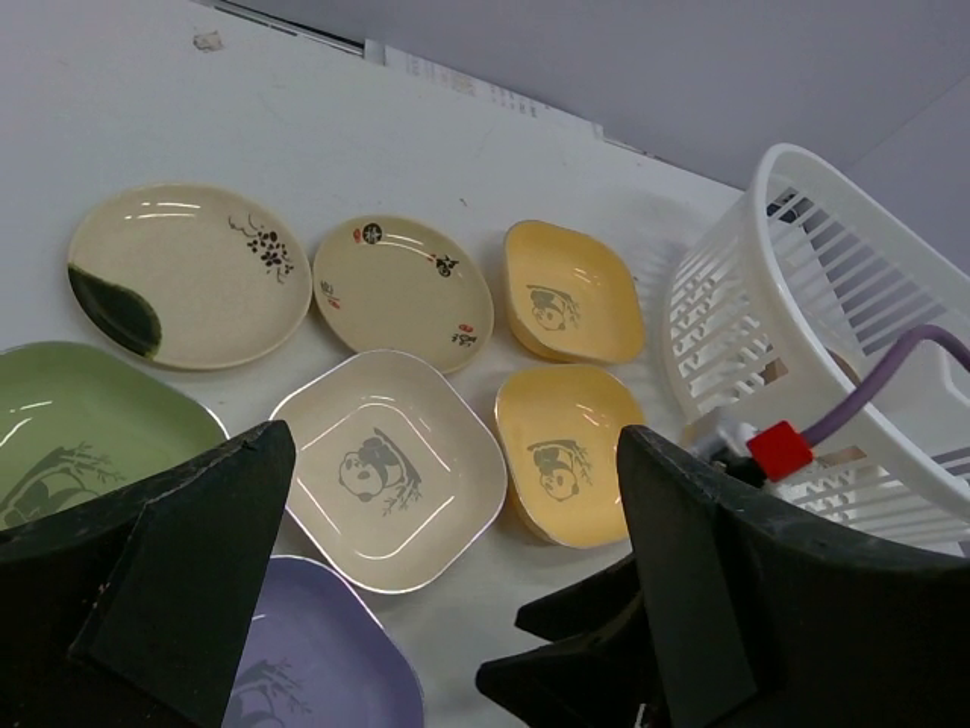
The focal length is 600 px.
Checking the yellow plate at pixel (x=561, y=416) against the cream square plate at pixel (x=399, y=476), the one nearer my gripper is the cream square plate.
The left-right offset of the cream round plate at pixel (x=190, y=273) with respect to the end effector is 0.193 metres to the left.
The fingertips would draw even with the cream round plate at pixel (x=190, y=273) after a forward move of 0.229 metres.
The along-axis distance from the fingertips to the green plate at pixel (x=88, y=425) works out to 0.108 metres.
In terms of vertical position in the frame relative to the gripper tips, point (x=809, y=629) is further down.
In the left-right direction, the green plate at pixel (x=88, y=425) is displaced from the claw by 0.218 metres to the left.
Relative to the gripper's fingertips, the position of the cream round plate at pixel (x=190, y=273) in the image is higher.
